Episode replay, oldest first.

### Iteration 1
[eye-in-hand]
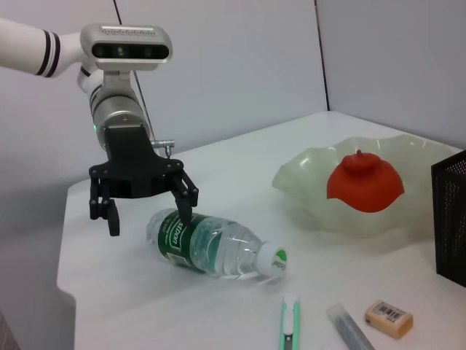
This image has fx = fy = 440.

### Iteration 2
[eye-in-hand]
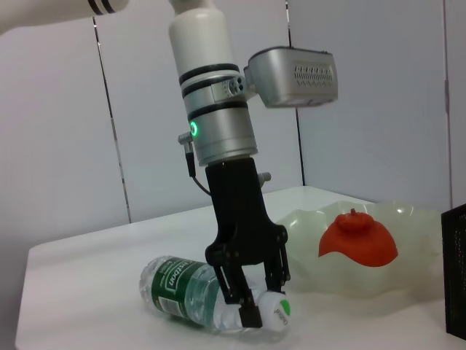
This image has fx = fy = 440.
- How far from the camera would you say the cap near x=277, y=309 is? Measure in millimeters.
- 387 mm.
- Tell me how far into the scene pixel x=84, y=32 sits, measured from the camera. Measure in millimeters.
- 837 mm.
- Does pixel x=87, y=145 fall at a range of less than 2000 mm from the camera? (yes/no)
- Yes.
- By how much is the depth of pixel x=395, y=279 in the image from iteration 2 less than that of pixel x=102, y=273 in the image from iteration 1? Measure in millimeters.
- 74 mm.
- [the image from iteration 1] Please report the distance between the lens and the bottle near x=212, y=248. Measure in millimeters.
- 461 mm.
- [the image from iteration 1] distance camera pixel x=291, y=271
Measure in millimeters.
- 465 mm.
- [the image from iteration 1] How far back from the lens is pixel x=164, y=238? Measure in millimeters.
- 499 mm.
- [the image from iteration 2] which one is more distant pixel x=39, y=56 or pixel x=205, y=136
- Pixel x=39, y=56.
